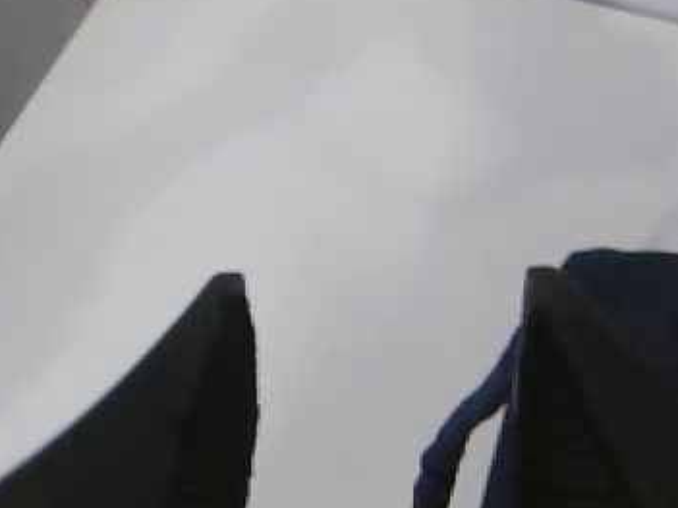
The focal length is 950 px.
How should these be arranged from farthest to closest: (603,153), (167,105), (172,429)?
(167,105) > (603,153) > (172,429)

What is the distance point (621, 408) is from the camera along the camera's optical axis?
0.281 ft

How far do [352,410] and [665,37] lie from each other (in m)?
0.25

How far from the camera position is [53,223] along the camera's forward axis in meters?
0.67

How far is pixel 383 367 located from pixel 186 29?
289 millimetres

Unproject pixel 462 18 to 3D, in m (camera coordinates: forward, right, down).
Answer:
(0.528, 0.071, -0.134)

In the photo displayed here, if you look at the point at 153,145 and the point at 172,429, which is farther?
the point at 153,145

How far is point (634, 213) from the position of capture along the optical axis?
450 millimetres

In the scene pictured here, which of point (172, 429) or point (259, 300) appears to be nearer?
point (172, 429)

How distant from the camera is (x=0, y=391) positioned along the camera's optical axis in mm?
650

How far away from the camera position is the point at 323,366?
1.718ft

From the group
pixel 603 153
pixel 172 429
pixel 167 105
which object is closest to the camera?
pixel 172 429

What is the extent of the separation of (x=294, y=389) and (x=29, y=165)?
29.4 centimetres

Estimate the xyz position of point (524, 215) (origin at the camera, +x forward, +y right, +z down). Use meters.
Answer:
(0.480, 0.095, -0.019)

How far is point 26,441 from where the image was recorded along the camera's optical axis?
2.050 feet

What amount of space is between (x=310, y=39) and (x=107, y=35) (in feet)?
0.61

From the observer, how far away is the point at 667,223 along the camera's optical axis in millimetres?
440

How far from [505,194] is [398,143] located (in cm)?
7.5

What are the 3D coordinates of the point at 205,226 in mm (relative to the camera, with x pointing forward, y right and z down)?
(593, -82, -17)

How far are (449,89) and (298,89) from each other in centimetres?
10.6

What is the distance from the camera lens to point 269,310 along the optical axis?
55.2cm

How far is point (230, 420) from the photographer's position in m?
0.11
